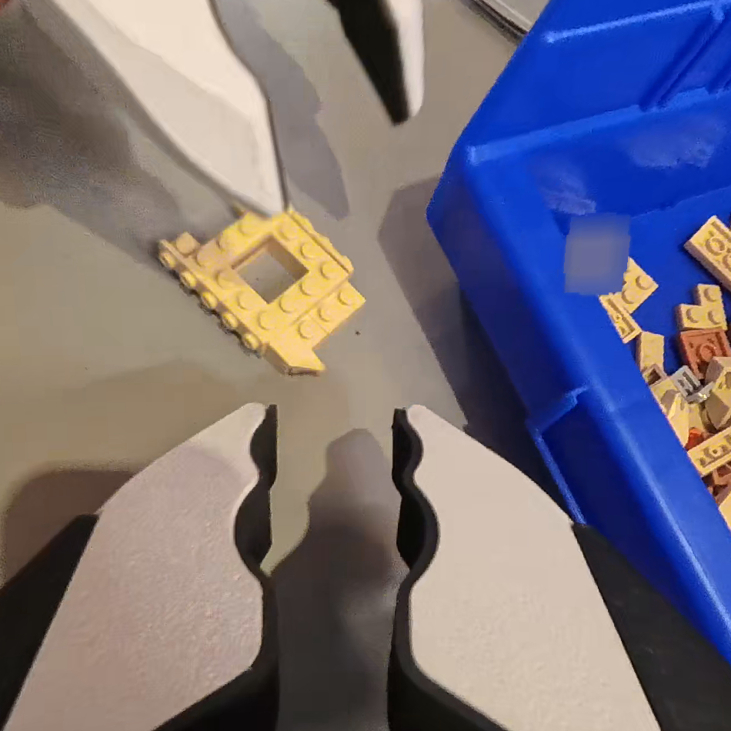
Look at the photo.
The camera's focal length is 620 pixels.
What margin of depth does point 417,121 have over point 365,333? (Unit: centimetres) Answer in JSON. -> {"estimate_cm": 3.7}
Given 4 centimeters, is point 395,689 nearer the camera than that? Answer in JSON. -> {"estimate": false}
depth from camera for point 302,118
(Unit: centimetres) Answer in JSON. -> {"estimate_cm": 21.2}
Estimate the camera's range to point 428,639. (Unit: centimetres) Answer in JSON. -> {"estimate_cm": 7.2}
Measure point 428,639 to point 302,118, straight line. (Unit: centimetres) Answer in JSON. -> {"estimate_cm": 18.0}
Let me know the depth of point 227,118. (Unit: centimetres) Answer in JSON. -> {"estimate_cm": 11.9}
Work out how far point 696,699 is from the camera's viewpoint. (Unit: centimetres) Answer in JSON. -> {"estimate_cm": 6.7}
